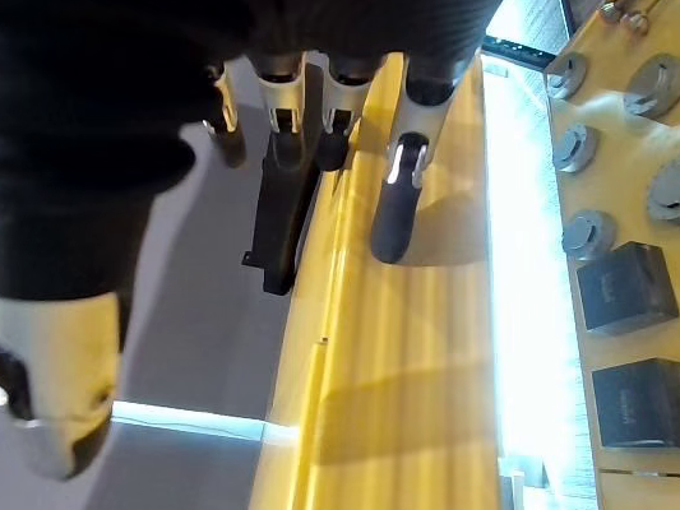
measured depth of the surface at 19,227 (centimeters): 6.0
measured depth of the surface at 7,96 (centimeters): 5.8
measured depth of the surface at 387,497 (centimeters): 9.9
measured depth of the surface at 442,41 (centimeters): 8.5
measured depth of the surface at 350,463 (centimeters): 10.2
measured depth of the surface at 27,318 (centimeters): 6.8
